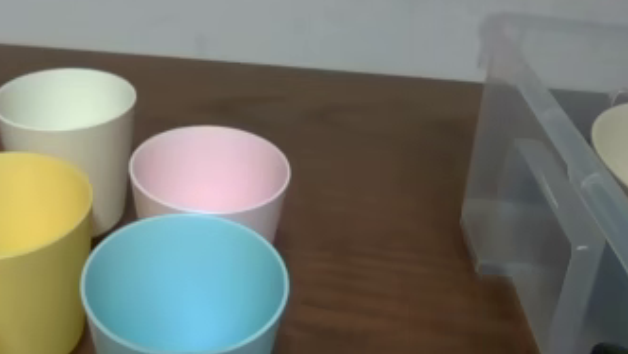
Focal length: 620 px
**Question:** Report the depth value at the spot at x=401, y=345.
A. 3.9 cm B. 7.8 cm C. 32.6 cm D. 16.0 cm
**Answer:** C

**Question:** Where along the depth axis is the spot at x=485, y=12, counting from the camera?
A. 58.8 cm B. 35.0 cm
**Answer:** A

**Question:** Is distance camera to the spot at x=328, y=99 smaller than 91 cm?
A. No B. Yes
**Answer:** B

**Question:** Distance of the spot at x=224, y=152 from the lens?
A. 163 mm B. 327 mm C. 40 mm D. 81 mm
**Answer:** B

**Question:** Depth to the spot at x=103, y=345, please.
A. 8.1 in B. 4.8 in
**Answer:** A

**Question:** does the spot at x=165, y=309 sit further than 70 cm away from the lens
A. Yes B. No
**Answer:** B

